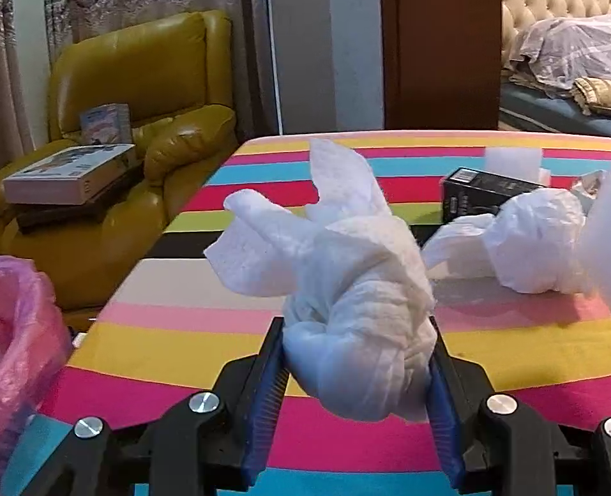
Prompt: What depth does the camera see the crumpled white tissue wad located at (347, 284) at?
a. 9.9 centimeters b. 36.7 centimeters c. 19.1 centimeters d. 70.7 centimeters
Response: a. 9.9 centimeters

Prompt: From this vantage point, how far off is the black box located at (481, 191)?
a. 28.7 centimeters b. 15.9 centimeters
Response: a. 28.7 centimeters

Prompt: Please tell me the depth of the bed located at (609, 67) as seen from the camera.
a. 78.6 centimeters b. 346.2 centimeters c. 128.8 centimeters d. 211.2 centimeters
Response: c. 128.8 centimeters

Prompt: I'd like the distance from the camera to the striped table located at (545, 373).
a. 17.7 centimeters b. 8.7 centimeters
Response: a. 17.7 centimeters

Prompt: Which lies at a shorter distance from the camera: the crumpled white bag located at (520, 246) or pixel (530, 392)?
a. the crumpled white bag located at (520, 246) b. pixel (530, 392)
Response: b. pixel (530, 392)

Prompt: Given pixel (333, 419) and pixel (34, 253), return the one closer to the camera.
a. pixel (34, 253) b. pixel (333, 419)
Response: b. pixel (333, 419)

Prompt: Could you check if pixel (135, 223) is closer to the camera than 50 centimeters?
a. No b. Yes
Response: a. No

